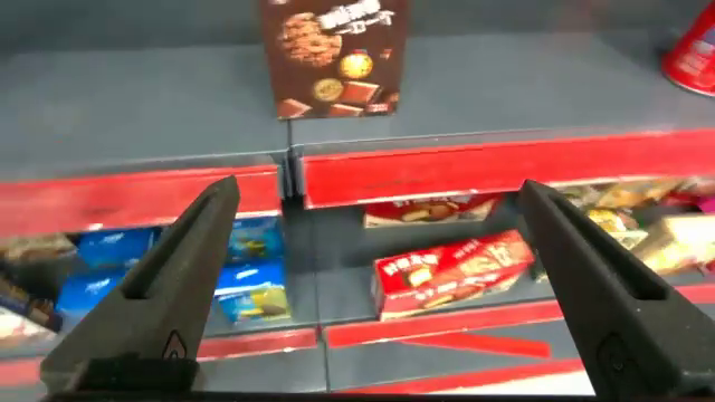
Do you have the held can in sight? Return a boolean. False
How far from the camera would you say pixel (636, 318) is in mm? 71
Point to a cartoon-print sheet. Not in view.
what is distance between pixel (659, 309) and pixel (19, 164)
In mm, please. 338
